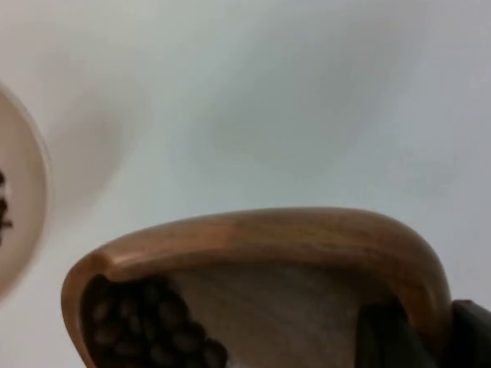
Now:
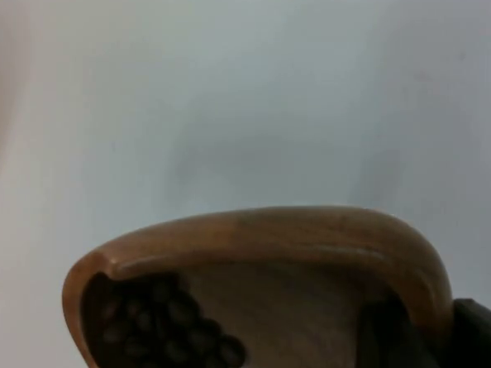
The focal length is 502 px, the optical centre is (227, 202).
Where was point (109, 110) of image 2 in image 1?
[217, 131]
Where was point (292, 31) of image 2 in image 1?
[357, 117]
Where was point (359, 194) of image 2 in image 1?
hidden
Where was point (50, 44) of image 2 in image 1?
[186, 72]
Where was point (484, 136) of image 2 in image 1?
[459, 221]
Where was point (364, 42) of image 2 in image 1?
[401, 139]
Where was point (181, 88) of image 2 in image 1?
[272, 132]
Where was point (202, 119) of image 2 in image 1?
[281, 157]
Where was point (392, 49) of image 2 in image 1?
[418, 149]
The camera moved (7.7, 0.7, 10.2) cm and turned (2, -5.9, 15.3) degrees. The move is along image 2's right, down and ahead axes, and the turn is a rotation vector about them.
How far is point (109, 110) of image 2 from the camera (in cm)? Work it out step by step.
Match in image 1: (217, 131)
Lens distortion: small
Corrected for the turn = (217, 131) rotated by (-2, 5.9, -15.3) degrees = (252, 147)
Shift in x = 252 - 109 = 143 px
Pixels from centre = 252 - 227 = 25 px
Depth = (focal length × move right - pixels from centre × move ahead) / shift = (502 × 7.7 - 25 × 10.2) / 143 = (3865.4 - 255) / 143 = 3610.4 / 143 = 25.2 cm
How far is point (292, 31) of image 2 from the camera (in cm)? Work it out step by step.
Match in image 1: (357, 117)
Lens distortion: small
Corrected for the turn = (357, 117) rotated by (-2, 5.9, -15.3) degrees = (386, 94)
Shift in x = 386 - 292 = 94 px
Pixels from centre = 386 - 227 = 159 px
Depth = (focal length × move right - pixels from centre × move ahead) / shift = (502 × 7.7 - 159 × 10.2) / 94 = (3865.4 - 1621.8) / 94 = 2243.6 / 94 = 23.9 cm
